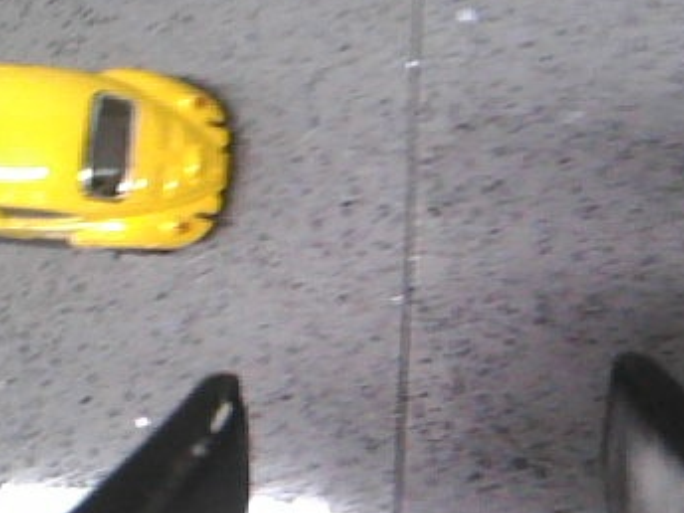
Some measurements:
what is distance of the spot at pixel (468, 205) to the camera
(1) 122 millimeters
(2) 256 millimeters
(2) 256 millimeters
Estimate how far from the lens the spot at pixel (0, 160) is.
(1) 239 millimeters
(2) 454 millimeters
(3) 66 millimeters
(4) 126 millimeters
(1) 239 millimeters
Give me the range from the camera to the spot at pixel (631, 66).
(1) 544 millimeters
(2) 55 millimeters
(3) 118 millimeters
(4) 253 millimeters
(4) 253 millimeters
